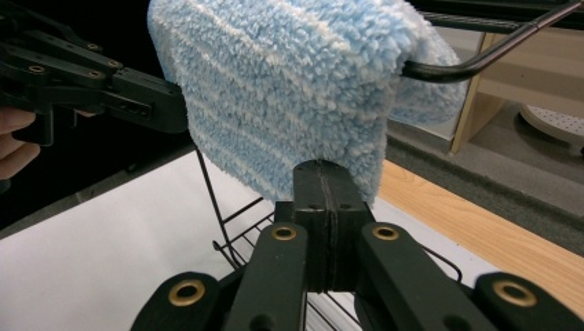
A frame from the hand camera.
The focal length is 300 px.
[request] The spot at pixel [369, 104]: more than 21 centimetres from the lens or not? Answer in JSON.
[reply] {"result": false}
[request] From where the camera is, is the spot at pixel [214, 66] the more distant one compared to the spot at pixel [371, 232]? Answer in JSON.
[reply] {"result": true}
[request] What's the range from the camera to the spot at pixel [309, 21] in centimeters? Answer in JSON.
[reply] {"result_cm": 10.7}
